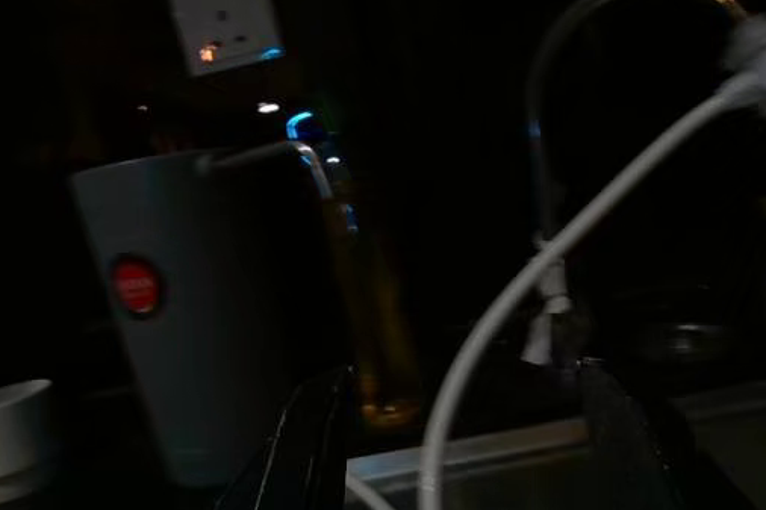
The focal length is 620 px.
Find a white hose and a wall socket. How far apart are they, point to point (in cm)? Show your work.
White hose: at (737, 93), depth: about 38.2 cm
Wall socket: at (223, 9), depth: about 52.5 cm
Difference across the image: about 38.3 cm
Depth difference = 52.5 - 38.2 = 14.3 cm
Total distance = sqrt(difference across the image^2 + depth difference^2) = sqrt(38.3^2 + 14.3^2) = 40.9 cm
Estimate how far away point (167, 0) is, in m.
0.524
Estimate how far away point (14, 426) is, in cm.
49.5
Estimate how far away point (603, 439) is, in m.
0.093
